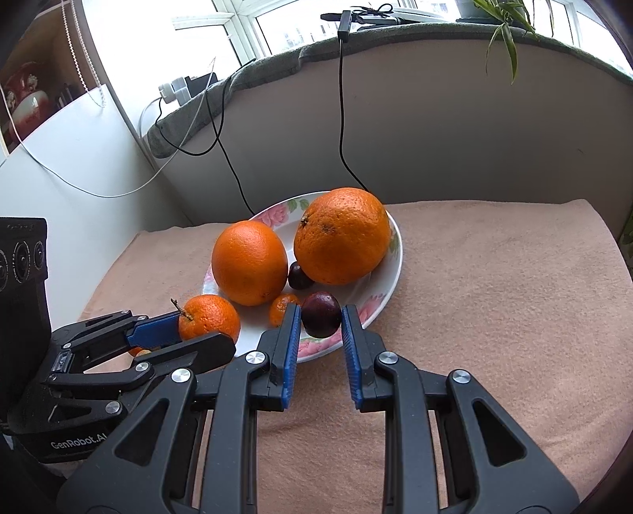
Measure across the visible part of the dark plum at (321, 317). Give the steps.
Actual size ≈ 2.4 cm
Edges: (316, 292), (325, 337)
Apparent size = √((325 - 316)² + (337 - 292)²) = 46 px
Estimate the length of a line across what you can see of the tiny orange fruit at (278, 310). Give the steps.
Actual size ≈ 2.7 cm
Edges: (269, 320), (294, 294)
Apparent size = √((294 - 269)² + (320 - 294)²) = 36 px
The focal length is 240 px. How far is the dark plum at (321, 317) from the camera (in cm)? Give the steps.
Distance from the camera = focal length · actual size / apparent size = 240 · 2.4 / 46 = 12.5 cm
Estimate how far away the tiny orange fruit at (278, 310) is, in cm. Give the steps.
Distance from the camera = focal length · actual size / apparent size = 240 · 2.7 / 36 = 18.0 cm
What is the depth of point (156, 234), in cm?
42.0
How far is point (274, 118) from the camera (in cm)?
34.0
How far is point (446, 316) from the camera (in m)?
0.150
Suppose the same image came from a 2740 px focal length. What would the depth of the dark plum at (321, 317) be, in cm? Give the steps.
Distance from the camera = focal length · actual size / apparent size = 2740 · 2.4 / 46 = 143.0 cm
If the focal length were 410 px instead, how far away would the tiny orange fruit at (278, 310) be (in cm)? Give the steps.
Distance from the camera = focal length · actual size / apparent size = 410 · 2.7 / 36 = 30.8 cm
